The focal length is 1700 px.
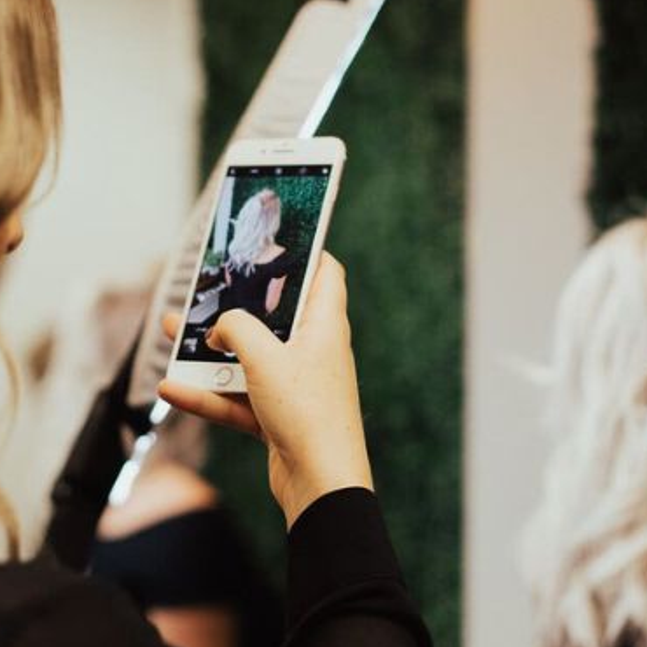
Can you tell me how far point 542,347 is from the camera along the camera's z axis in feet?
11.9

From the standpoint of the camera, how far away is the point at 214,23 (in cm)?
534

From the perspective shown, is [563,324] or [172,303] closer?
[172,303]

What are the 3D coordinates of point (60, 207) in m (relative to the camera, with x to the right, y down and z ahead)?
(-0.85, -0.37, 5.42)

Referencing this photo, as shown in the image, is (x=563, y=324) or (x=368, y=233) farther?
(x=368, y=233)

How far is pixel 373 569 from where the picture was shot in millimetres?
1031

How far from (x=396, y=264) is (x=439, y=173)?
0.33 meters

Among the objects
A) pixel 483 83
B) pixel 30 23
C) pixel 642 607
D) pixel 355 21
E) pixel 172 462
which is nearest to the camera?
pixel 30 23

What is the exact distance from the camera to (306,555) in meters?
1.05

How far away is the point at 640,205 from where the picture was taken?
11.0ft

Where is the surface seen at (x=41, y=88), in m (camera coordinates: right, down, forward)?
(-0.16, -0.13, 0.96)

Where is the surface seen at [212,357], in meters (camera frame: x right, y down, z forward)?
(-0.08, 0.02, 1.16)

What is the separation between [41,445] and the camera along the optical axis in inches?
135

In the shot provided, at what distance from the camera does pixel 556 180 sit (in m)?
3.57

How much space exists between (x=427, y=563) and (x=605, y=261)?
2.14 metres

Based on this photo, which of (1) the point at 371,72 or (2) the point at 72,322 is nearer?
(2) the point at 72,322

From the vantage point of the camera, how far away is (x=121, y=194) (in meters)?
5.60

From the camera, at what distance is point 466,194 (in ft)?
13.1

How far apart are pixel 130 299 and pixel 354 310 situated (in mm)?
1280

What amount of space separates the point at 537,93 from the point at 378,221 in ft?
2.88

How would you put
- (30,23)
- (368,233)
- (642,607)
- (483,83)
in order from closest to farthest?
(30,23), (642,607), (483,83), (368,233)

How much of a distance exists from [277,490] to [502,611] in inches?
105

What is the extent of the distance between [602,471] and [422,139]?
7.03ft
